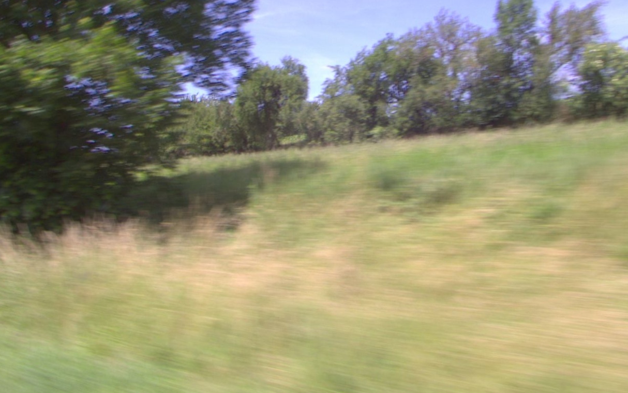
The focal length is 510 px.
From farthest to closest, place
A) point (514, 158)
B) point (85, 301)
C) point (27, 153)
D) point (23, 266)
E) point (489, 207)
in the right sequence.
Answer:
point (27, 153), point (514, 158), point (489, 207), point (23, 266), point (85, 301)

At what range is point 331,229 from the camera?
9.23 m

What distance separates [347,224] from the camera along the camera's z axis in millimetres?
8829

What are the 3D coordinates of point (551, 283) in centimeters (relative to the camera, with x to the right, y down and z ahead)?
(253, 89, 530)

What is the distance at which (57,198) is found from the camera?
35.5 feet

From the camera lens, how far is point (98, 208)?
10.8 metres

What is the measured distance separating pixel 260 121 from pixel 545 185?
3801 cm

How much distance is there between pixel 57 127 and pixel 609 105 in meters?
24.1

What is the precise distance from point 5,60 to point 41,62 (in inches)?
20.7

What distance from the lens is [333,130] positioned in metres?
34.9

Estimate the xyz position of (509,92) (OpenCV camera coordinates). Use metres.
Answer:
(10.99, -5.58, 28.14)

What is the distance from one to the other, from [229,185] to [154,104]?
3.33 m

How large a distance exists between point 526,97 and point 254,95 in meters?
21.9

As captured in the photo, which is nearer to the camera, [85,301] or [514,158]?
[85,301]

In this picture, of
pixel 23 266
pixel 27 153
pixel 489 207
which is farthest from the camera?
pixel 27 153

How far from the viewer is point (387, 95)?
33.6 metres

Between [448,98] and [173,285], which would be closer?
[173,285]

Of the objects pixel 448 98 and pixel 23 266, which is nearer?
pixel 23 266

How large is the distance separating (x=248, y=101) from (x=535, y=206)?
35843 mm

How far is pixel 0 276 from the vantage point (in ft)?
24.9

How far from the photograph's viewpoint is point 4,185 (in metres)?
12.0

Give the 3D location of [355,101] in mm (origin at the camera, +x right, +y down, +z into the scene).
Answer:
(2724, -5855, 32702)

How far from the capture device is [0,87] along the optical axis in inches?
353
